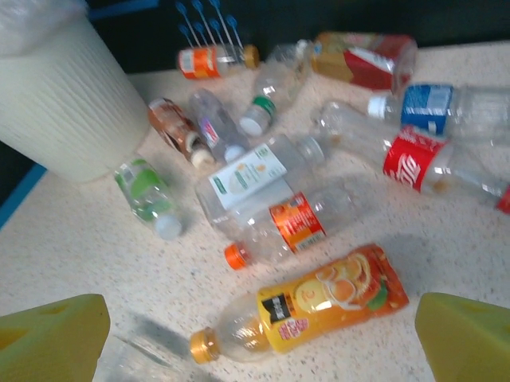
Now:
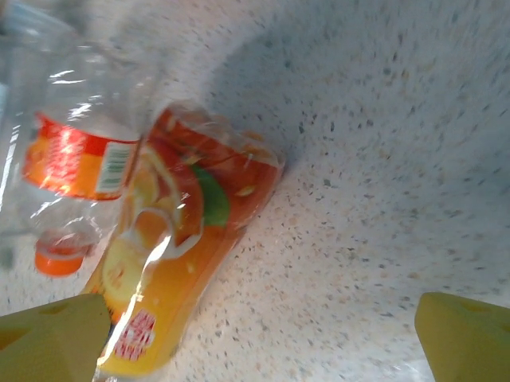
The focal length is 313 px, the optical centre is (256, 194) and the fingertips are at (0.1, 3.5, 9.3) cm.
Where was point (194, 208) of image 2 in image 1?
[369, 296]
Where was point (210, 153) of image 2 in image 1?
[392, 281]
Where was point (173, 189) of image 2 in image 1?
[367, 281]
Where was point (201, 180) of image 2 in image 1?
[381, 287]
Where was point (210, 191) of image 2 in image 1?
[381, 294]
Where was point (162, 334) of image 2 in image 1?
[302, 337]
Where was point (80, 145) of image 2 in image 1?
[310, 223]
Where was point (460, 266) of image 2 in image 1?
out of view
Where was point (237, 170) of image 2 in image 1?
[397, 294]
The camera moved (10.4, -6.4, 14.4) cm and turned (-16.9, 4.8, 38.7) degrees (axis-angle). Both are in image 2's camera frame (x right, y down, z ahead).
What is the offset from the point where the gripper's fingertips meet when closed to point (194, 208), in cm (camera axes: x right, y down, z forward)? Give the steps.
Match in image 1: (369, 296)
Lens distortion: small
Corrected for the turn = (369, 296) rotated by (16.9, -4.8, -38.7) degrees = (348, 126)
Parallax in x = 348 - 194 = 154 px
Pixels from centre = 348 - 256 = 92 px
Depth = (focal length × move right - pixels from centre × move ahead) / parallax = (313 × 10.4 - 92 × 14.4) / 154 = (3255.2 - 1324.8) / 154 = 1930.4 / 154 = 12.5 cm
Right of the camera = (x - centre x) × depth / focal length = (194 - 256) × 12.5 / 313 = -2.5 cm
Down from the camera = (y - centre y) × depth / focal length = (208 - 194) × 12.5 / 313 = 0.6 cm
Offset = (right, down, depth) - fingertips = (-2.5, 0.6, 12.5) - (0.1, 3.5, 9.3) = (-2.6, -2.9, 3.2) cm
Between the fingers? no
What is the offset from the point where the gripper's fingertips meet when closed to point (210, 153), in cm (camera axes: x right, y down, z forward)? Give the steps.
Match in image 1: (392, 281)
Lens distortion: small
Corrected for the turn = (392, 281) rotated by (16.9, -4.8, -38.7) degrees = (358, 100)
Parallax in x = 358 - 210 = 148 px
Pixels from centre = 358 - 256 = 102 px
Depth = (focal length × move right - pixels from centre × move ahead) / parallax = (313 × 10.4 - 102 × 14.4) / 148 = (3255.2 - 1468.8) / 148 = 1786.4 / 148 = 12.1 cm
Right of the camera = (x - centre x) × depth / focal length = (210 - 256) × 12.1 / 313 = -1.8 cm
Down from the camera = (y - centre y) × depth / focal length = (153 - 194) × 12.1 / 313 = -1.6 cm
Offset = (right, down, depth) - fingertips = (-1.8, -1.6, 12.1) - (0.1, 3.5, 9.3) = (-1.9, -5.1, 2.8) cm
Between the fingers? no
